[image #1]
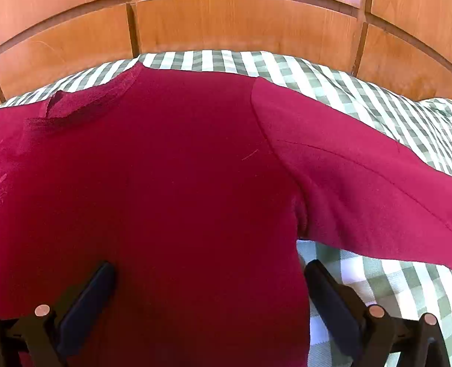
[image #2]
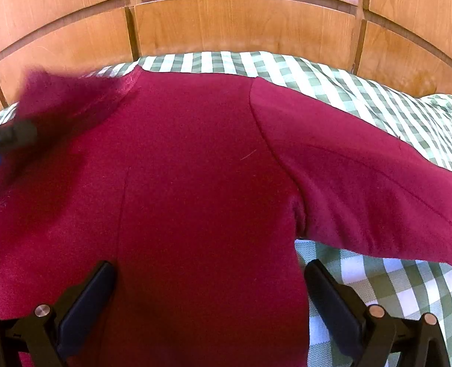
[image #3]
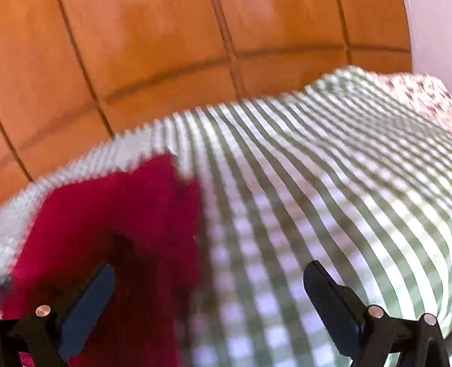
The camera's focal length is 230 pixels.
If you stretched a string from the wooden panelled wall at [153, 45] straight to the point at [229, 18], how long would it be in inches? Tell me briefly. About 8.3 inches apart.
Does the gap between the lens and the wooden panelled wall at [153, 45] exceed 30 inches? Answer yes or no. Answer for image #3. no
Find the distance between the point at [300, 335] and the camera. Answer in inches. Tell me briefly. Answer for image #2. Approximately 3.1 inches.
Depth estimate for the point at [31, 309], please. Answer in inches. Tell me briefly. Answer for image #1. It's roughly 3.1 inches from the lens.
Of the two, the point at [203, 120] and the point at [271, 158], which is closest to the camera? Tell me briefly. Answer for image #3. Going with the point at [271, 158].
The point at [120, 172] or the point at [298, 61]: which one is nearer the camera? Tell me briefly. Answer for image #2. The point at [120, 172], it seems.
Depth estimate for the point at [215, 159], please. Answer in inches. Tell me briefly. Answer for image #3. The point at [215, 159] sits about 14.1 inches away.
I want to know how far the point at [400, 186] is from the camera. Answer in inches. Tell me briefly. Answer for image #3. Close to 8.9 inches.
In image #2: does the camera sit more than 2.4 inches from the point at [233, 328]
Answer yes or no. yes
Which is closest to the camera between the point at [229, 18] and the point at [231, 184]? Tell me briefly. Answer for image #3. Should be the point at [231, 184].
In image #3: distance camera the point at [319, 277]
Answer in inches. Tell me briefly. Around 3.7 inches.
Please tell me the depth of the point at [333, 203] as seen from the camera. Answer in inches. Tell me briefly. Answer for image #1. It's 4.9 inches away.
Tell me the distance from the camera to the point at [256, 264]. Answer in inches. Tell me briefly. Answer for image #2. Looks like 3.9 inches.
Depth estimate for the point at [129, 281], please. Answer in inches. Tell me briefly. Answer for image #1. It's about 3.8 inches away.
